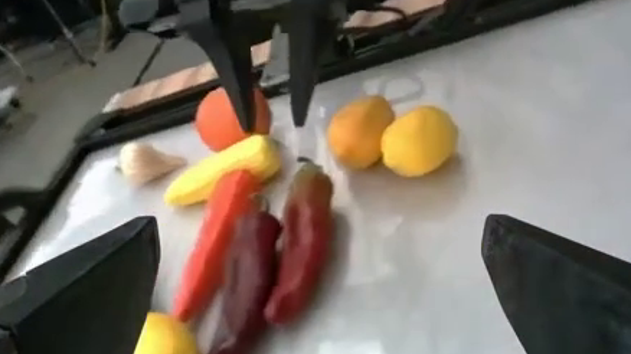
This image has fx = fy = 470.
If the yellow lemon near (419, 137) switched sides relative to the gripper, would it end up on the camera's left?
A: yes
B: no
A
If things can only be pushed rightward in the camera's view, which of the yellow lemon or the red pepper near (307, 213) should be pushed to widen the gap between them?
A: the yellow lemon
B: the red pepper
A
